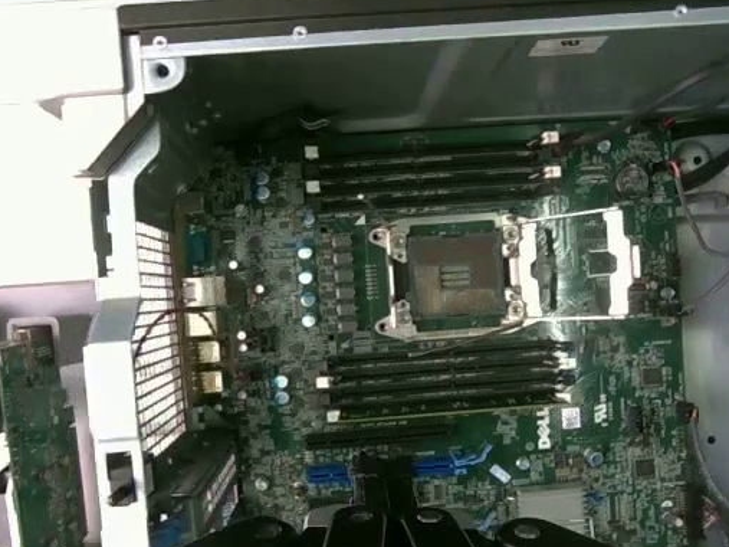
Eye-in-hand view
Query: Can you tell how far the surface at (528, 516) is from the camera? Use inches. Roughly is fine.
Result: 14
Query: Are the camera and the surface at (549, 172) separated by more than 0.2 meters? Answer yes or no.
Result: yes
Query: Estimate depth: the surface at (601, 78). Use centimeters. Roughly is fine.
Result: 29
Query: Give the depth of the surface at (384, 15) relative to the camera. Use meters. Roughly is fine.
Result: 0.20
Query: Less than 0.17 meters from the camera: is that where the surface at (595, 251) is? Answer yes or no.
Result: no
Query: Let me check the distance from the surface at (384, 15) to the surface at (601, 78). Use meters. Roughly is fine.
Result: 0.14
